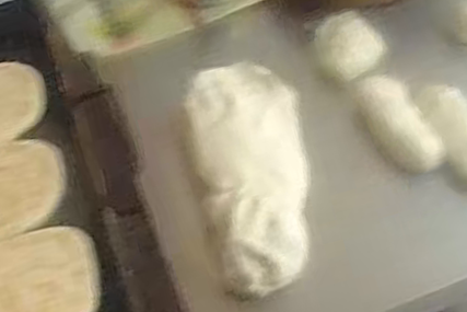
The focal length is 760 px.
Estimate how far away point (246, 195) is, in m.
0.754
